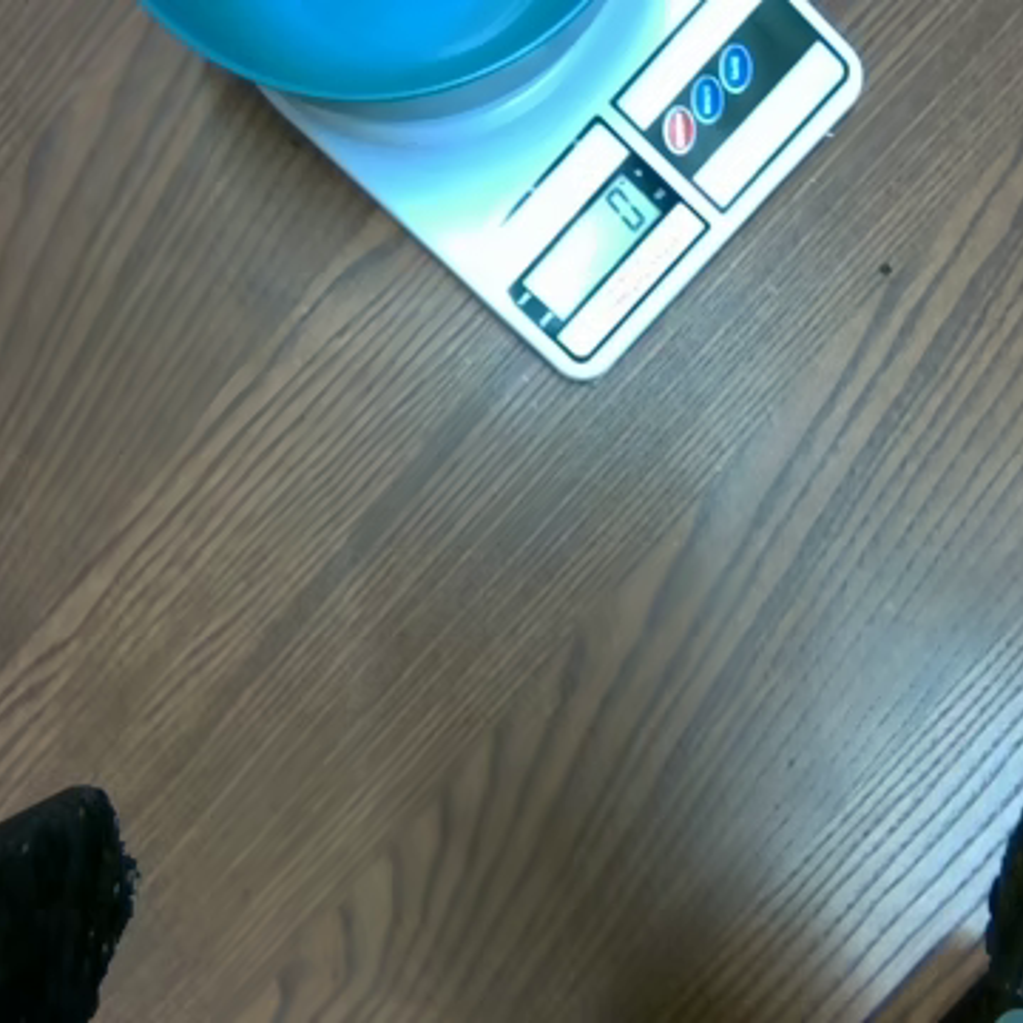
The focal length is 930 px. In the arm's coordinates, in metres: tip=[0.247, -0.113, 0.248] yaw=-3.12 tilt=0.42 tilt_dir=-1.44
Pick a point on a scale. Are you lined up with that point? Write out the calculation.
Scale: pixel (578, 186)
Spot straight below the gripper: (607, 577)
Gap right in the picture: about -0.012 m
Gap up in the picture: about 0.140 m
Picture right, in the arm's axes = (cos(yaw), sin(yaw)) = (cos(-3.12), sin(-3.12)) = (-1.000, -0.022)
Picture up, in the arm's axes = (-sin(yaw), cos(yaw)) = (0.022, -1.000)
Move = gap right * picture right + gap up * picture up = -0.012 * (-1.000, -0.022) + 0.140 * (0.022, -1.000) = (0.015, -0.140) m
Target = tip + move = (0.247, -0.113) + (0.015, -0.140) = (0.262, -0.253) m
Length of the move = sqrt(0.015^2 + (-0.140)^2) = 0.141 m
Lined up (within 0.02 m)? 0.141 >= 0.02, so no
